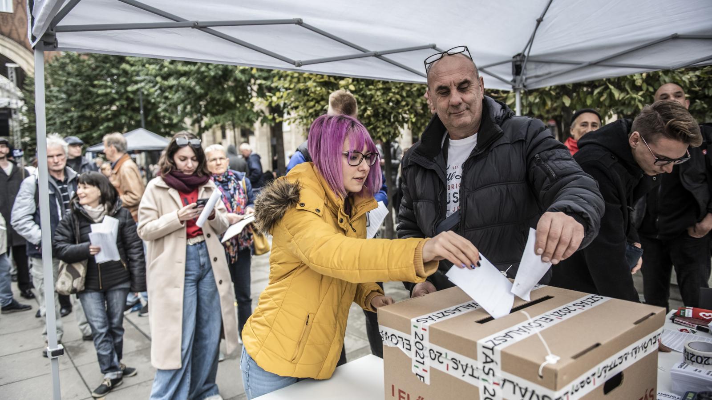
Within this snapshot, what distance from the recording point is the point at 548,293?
53.4 inches

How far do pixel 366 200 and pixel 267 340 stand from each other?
0.66 metres

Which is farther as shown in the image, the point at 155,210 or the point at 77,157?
the point at 77,157

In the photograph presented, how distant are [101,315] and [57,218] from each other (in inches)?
81.2

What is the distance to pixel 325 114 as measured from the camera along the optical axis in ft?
5.85

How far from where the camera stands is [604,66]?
4.15m

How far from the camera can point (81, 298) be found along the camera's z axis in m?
3.79

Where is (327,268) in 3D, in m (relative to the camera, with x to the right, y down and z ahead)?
(-0.09, 0.21, 1.35)

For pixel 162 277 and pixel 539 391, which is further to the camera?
pixel 162 277

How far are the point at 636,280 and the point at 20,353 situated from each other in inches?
293

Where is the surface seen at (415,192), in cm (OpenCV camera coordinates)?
(28, -4, 213)

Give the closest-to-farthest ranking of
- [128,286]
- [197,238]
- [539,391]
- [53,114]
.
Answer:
[539,391], [197,238], [128,286], [53,114]

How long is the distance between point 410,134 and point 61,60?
22.3m

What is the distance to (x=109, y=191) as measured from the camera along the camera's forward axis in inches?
157

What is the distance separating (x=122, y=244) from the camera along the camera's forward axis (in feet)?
13.0

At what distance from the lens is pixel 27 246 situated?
17.6 ft

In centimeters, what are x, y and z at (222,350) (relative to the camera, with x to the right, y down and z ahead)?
(-136, 153, 452)

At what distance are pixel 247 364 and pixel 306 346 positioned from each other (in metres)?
0.31

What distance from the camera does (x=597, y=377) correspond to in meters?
0.95

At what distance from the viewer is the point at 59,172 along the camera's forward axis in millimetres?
5105

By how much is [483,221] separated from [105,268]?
10.9 ft

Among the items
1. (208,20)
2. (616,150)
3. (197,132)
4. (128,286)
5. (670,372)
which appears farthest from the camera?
(197,132)

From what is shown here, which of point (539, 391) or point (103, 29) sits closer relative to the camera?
point (539, 391)
